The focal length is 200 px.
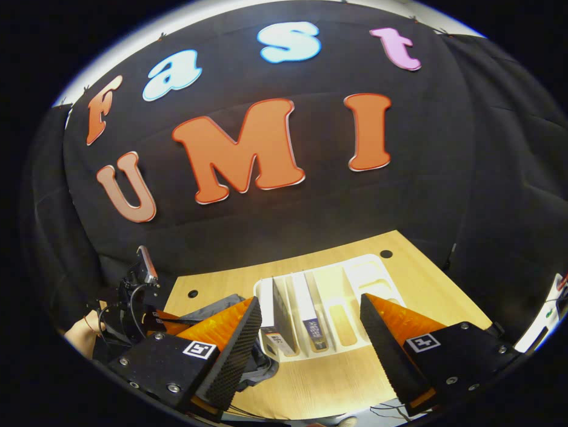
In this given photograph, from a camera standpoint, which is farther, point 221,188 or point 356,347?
point 221,188

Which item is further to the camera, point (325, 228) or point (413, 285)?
point (325, 228)

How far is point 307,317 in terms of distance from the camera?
1.042ft

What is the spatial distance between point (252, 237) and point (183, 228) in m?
0.291

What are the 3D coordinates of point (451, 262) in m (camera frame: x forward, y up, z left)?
(0.781, -0.317, -0.968)

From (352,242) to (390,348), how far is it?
0.812 meters

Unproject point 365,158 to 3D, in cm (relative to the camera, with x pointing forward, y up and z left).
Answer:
(62.0, 22.5, -28.6)

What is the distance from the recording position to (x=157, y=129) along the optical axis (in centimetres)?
50.6

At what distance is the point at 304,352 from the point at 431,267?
57.8cm

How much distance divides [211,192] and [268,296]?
44.6 cm

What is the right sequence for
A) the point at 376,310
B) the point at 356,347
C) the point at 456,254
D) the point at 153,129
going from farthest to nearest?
the point at 456,254, the point at 153,129, the point at 356,347, the point at 376,310

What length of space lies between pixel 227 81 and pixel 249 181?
39.5 centimetres

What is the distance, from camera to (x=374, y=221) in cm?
77.1

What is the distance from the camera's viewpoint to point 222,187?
0.642 m

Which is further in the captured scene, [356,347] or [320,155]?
[320,155]

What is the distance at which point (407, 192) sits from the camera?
2.306ft

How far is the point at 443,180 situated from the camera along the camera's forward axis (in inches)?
26.26

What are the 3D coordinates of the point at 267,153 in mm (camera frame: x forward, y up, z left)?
(594, 217, 57)

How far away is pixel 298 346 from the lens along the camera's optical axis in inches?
16.68

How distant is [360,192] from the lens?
693 millimetres

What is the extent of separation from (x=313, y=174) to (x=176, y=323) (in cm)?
64.9

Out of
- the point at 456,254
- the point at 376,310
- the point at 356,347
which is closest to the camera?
the point at 376,310

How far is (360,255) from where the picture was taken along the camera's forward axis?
74.9cm
